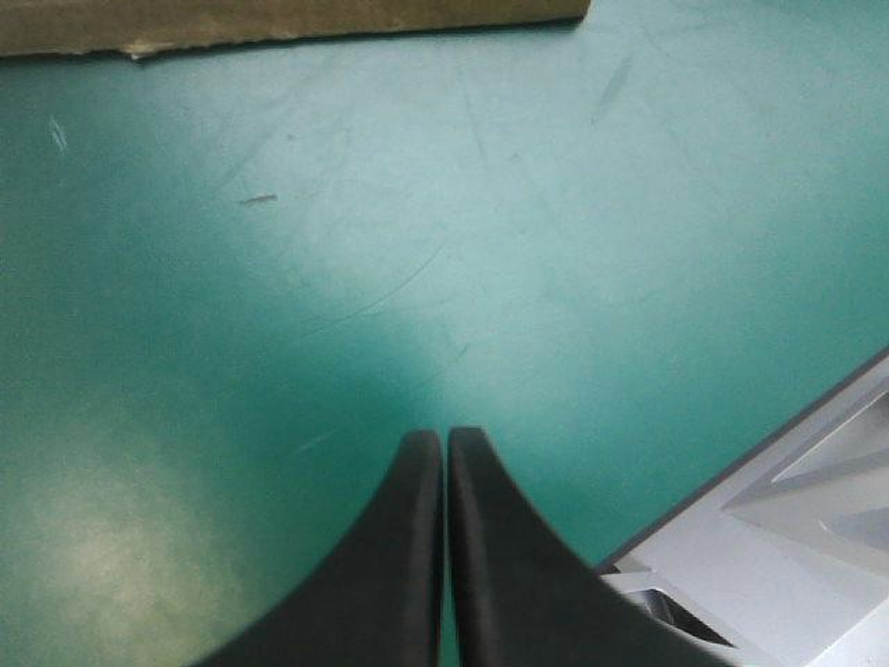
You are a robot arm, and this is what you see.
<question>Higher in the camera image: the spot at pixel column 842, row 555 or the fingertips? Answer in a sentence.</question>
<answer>The fingertips are higher in the camera image.</answer>
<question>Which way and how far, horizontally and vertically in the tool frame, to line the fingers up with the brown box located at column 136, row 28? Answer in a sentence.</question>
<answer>The gripper should go 8 centimeters to the left and 7 centimeters up.</answer>
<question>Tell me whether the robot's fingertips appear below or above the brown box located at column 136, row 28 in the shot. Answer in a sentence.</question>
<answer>The robot's fingertips appear below the brown box located at column 136, row 28 in the shot.</answer>
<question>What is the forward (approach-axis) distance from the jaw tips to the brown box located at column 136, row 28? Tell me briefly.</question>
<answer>9 centimeters more.</answer>
